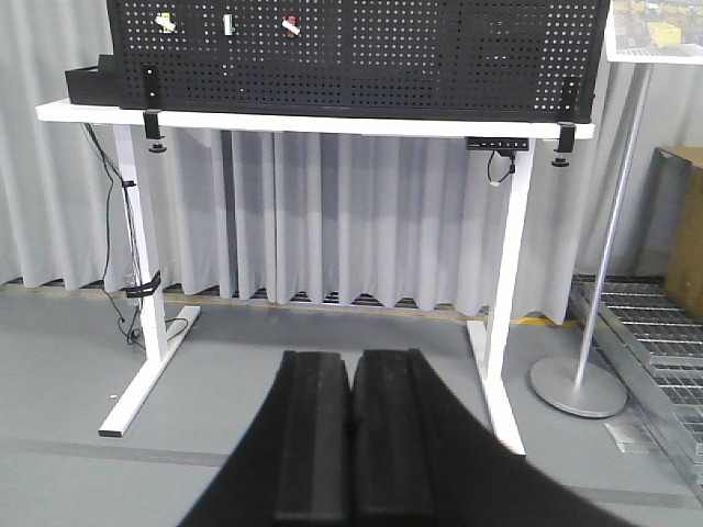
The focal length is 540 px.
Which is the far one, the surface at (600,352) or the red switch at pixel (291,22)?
I think the surface at (600,352).

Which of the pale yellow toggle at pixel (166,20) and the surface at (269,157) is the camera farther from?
The surface at (269,157) is more distant.

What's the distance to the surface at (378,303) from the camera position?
Somewhere near 2.11 m.

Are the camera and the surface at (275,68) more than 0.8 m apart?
Yes.

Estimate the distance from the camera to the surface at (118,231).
The surface at (118,231) sits about 2.07 m away.

